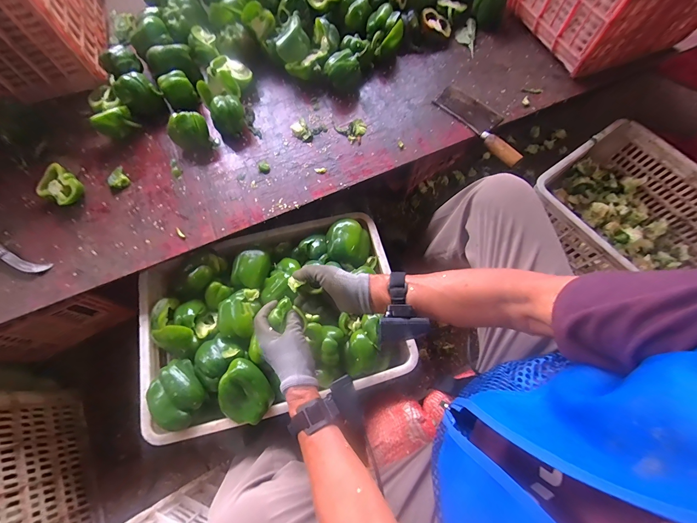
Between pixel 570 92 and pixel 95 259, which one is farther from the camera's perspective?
pixel 570 92

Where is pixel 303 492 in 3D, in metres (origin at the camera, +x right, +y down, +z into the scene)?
(-0.057, 0.292, 0.388)

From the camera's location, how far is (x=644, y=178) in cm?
83.1

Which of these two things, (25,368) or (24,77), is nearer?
(24,77)

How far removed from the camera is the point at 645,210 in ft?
2.825

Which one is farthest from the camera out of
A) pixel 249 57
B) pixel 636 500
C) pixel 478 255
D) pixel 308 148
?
pixel 249 57

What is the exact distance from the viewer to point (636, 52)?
0.752 meters

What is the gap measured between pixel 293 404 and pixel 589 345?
0.334 m

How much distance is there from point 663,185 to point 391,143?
744mm

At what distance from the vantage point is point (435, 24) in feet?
2.609

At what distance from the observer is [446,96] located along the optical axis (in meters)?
0.743

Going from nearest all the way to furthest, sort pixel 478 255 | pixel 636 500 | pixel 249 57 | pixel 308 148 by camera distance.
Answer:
1. pixel 636 500
2. pixel 478 255
3. pixel 308 148
4. pixel 249 57

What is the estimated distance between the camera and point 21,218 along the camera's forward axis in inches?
25.17

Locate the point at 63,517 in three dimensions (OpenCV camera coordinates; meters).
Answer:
(-0.630, 0.567, 0.679)

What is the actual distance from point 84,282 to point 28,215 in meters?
0.224

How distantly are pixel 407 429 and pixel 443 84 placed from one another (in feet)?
2.571

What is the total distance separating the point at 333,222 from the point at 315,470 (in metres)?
0.477

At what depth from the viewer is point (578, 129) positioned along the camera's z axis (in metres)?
1.122

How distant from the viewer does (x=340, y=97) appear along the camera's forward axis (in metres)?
0.760

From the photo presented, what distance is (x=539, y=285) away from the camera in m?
0.359

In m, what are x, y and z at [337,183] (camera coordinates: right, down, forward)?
(-0.023, -0.168, 0.660)

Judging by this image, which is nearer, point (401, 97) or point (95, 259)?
point (95, 259)

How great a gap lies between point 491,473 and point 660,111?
1485 mm
